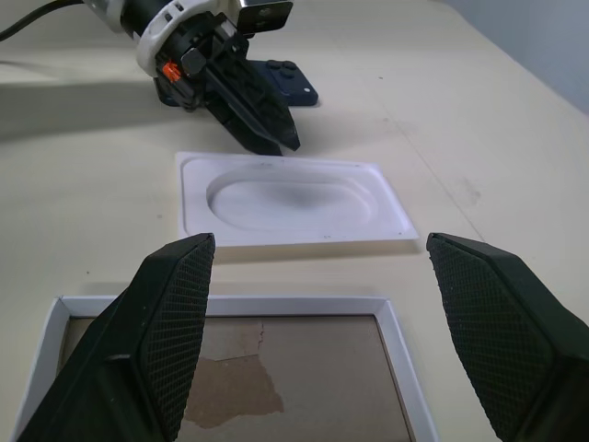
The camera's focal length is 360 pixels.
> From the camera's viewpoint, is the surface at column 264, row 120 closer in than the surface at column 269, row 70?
Yes
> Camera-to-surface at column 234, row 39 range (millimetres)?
252 mm
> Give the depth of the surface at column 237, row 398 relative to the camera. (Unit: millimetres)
182 mm
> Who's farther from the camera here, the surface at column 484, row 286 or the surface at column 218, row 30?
The surface at column 218, row 30
